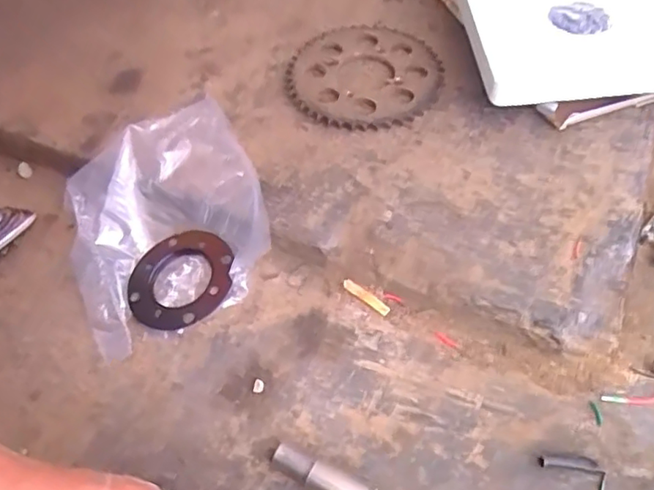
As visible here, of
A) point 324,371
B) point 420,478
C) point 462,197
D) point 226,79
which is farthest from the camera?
point 226,79

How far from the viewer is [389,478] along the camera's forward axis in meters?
0.431

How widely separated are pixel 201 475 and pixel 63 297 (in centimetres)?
22.9

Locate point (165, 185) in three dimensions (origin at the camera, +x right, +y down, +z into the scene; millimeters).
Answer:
(-158, -58, 570)

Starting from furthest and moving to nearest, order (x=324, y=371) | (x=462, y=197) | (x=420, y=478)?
(x=462, y=197), (x=324, y=371), (x=420, y=478)

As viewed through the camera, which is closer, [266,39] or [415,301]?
[415,301]

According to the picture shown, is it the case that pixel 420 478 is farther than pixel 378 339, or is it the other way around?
pixel 378 339

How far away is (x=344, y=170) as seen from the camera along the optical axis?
0.568 m

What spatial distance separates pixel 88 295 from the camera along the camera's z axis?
21.41 inches

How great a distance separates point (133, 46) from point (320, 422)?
0.516 metres

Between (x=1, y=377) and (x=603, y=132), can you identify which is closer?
(x=1, y=377)

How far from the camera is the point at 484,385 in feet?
1.525

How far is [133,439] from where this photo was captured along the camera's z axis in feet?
1.535

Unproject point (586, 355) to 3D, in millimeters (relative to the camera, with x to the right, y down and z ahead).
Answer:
(208, 89, 470)

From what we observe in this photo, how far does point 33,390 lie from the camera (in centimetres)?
50.4

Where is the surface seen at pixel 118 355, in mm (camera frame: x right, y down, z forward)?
(-184, 97, 510)

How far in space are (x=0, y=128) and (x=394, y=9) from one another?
1.565 ft

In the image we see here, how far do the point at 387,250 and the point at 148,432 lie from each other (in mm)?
253

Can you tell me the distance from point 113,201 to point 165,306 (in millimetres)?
122

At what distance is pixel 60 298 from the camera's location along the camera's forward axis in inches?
21.74

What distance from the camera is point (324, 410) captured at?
1.522 ft

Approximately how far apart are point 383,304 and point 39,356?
1.025ft

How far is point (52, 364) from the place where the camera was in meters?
0.515
